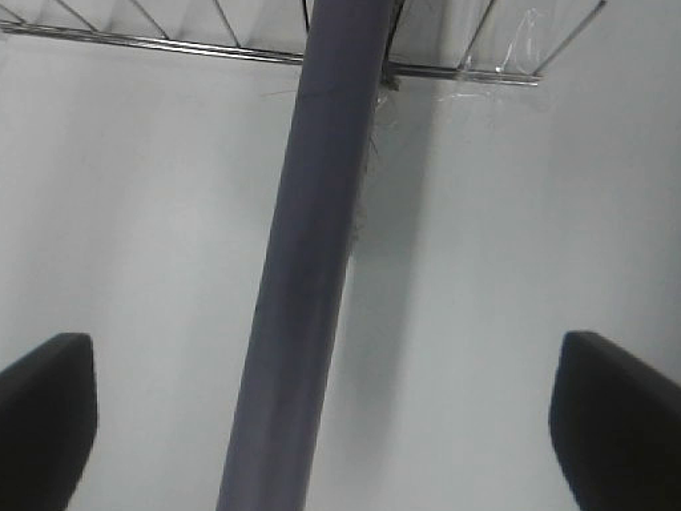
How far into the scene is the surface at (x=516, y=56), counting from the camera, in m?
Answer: 0.338
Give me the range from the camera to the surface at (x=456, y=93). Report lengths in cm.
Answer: 33.8
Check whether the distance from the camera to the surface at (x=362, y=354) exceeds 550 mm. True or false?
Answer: false
